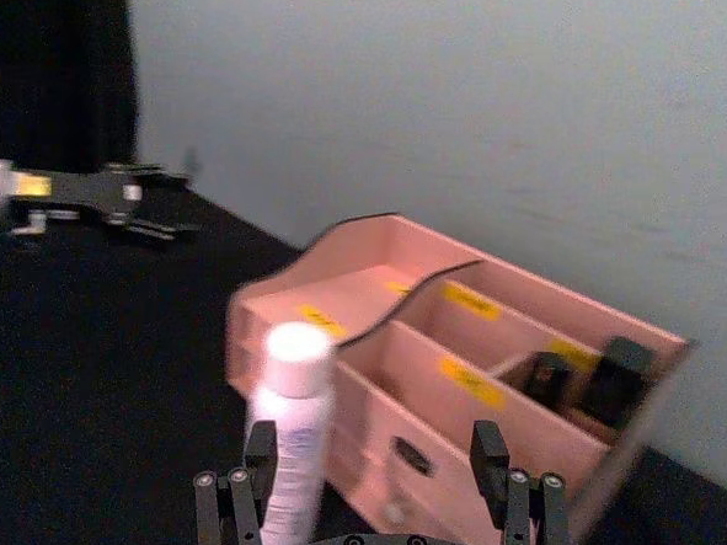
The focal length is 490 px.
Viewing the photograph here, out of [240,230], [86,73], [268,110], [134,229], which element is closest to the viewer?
[134,229]

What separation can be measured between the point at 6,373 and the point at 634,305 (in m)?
0.543

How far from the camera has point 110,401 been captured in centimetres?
38.1

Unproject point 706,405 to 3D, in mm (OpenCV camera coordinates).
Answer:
(295, 114, 417)

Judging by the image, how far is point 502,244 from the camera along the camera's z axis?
1.671ft

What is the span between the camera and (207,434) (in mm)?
367

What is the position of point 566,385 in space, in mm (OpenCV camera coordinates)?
(127, 71, 304)

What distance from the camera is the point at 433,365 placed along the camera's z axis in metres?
0.338

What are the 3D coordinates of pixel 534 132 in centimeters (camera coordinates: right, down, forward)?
(16.1, -13.2, 46.1)

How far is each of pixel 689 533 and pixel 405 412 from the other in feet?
0.799

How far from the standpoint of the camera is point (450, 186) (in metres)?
0.535

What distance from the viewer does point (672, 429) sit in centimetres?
43.9

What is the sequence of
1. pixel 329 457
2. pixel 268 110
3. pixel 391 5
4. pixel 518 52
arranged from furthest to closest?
pixel 268 110
pixel 391 5
pixel 518 52
pixel 329 457

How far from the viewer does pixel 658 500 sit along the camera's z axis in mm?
373

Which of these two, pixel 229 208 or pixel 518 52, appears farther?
pixel 229 208

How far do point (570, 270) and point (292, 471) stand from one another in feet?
1.102

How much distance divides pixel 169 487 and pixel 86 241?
1.452 feet

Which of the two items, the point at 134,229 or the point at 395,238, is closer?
the point at 134,229

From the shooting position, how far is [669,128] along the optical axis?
1.278 feet

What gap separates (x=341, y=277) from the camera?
18.33 inches

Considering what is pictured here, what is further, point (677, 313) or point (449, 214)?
point (449, 214)

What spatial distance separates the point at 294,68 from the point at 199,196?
0.336 m

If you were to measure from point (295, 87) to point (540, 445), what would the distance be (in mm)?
553
